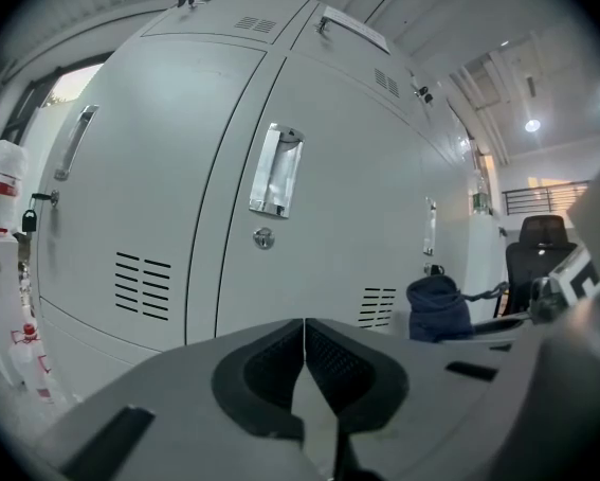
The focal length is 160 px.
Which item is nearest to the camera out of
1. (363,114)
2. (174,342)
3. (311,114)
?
(174,342)

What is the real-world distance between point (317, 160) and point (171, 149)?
15.9cm

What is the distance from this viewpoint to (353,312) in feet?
0.63

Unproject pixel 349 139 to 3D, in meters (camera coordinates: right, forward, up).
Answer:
(0.067, 0.189, 0.137)

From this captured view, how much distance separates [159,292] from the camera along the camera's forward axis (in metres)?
0.12

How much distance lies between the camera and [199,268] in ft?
0.44

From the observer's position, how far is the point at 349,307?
0.620 feet

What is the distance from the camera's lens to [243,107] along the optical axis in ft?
0.47

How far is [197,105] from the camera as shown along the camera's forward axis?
4.97 inches

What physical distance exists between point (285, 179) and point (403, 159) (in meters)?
0.22

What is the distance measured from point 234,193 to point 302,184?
71 mm

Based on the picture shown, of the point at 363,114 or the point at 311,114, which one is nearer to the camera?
the point at 311,114

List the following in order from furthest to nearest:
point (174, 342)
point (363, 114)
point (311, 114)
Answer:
point (363, 114) > point (311, 114) > point (174, 342)

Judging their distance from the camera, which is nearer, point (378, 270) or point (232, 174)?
point (232, 174)

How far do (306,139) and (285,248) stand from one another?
130 mm

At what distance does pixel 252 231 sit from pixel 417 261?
0.27 metres

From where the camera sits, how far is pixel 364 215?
19.5cm

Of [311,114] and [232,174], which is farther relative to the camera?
[311,114]

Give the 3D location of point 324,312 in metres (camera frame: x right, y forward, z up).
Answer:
(0.028, 0.177, -0.084)

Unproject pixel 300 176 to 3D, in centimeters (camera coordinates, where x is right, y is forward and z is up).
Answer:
(0.0, 16.7, 7.0)

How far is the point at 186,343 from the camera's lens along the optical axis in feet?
0.42

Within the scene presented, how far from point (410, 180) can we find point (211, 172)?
29.2 centimetres

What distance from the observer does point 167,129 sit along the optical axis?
0.387ft
